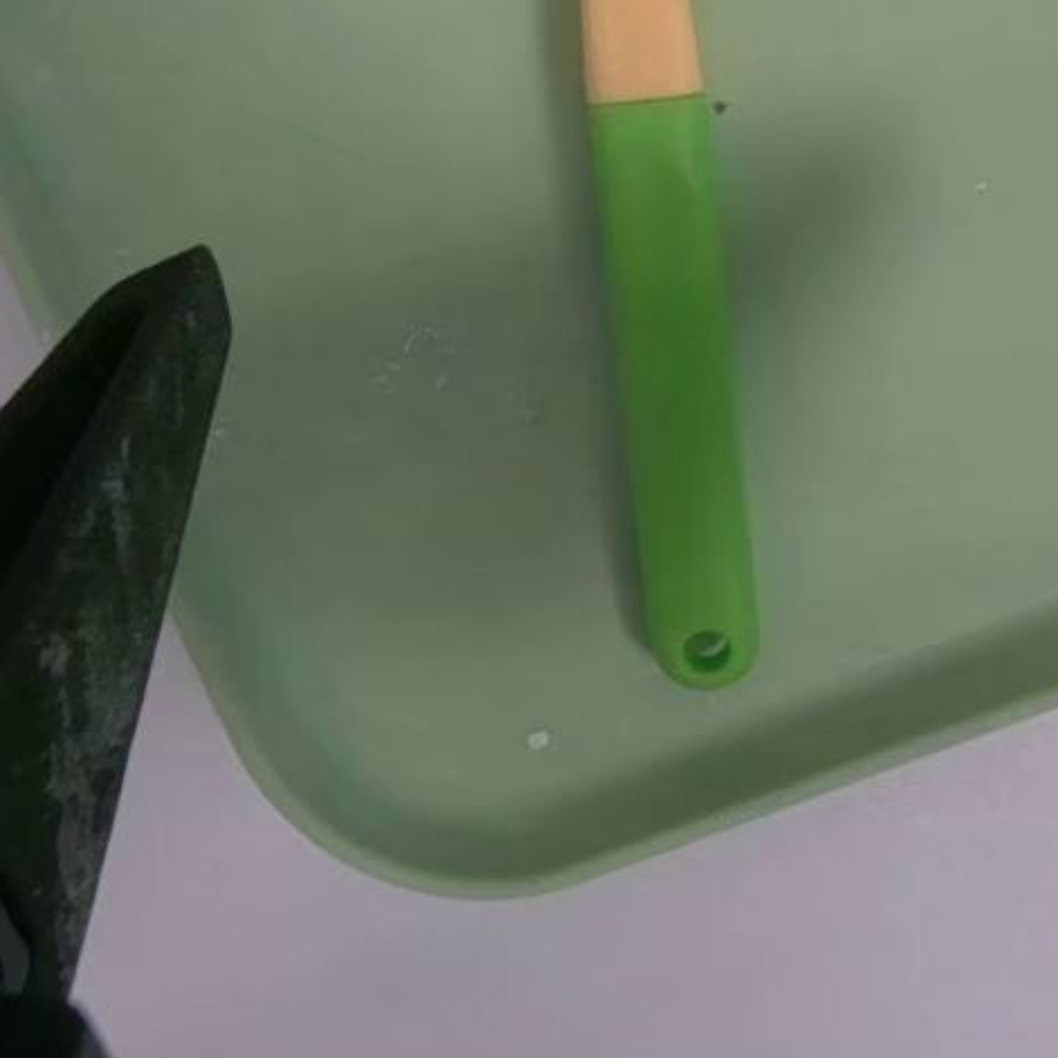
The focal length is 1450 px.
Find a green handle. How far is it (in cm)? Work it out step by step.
Location: (657, 174)
Edges: (648, 102), (708, 685)
Size in pixels = sqrt((708 - 648)**2 + (685 - 102)**2) = 586 px
Real size ~ 7.5 cm
Distance = focal length * real size / size in pixels = 1450 * 7.5 / 586 = 18.6 cm
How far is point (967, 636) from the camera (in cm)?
19.6
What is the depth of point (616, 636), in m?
0.196
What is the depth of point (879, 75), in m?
0.184
